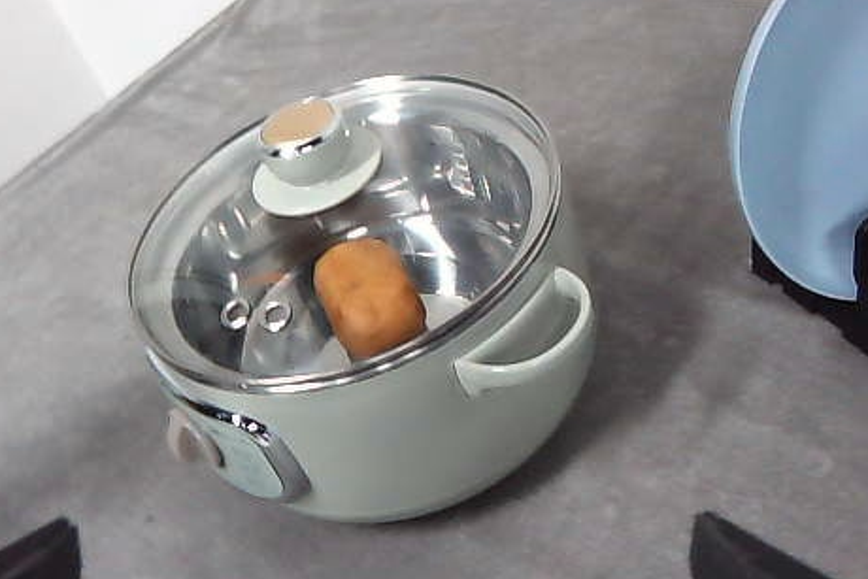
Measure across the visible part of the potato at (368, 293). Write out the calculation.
True span ≈ 5.1 cm
Edges: (327, 315), (408, 274)
Apparent span = √((408 − 327)² + (315 − 274)²) = 91 px
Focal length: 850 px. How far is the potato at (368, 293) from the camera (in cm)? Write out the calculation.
Depth = focal length × true span / apparent span = 850 × 5.1 / 91 = 47.6 cm
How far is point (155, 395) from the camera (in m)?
0.608
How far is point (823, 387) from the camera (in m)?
0.458
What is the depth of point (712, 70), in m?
0.671
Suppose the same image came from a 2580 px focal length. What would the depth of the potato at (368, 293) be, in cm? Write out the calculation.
Depth = focal length × true span / apparent span = 2580 × 5.1 / 91 = 144.6 cm
